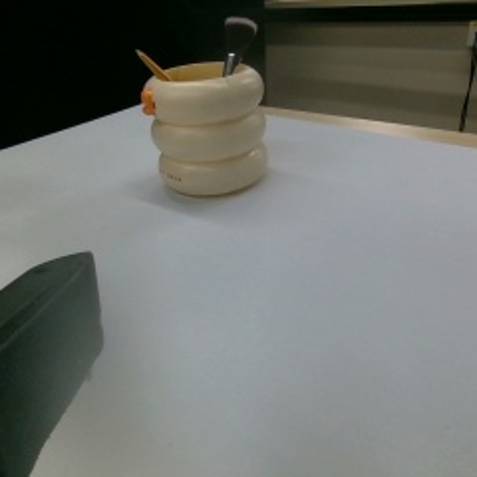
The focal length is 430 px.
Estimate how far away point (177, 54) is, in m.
1.111
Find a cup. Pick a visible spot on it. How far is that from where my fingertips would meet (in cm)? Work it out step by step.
Where the fingertips would meet: pixel (303, 262), depth ≈ 11.2 cm
Cup: pixel (207, 130), depth ≈ 34.8 cm
Forward = object depth - fingertip depth = 34.8 - 11.2 = 23.6 cm
Right of the fingertips ≈ -5.9 cm
Down from the fingertips ≈ -9.3 cm
Straight-line distance = √(forward² + right² + down²) = √(23.6² + (-5.9)² + (-9.3)²) = 26.0 cm
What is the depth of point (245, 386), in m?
0.204
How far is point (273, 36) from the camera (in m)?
1.716
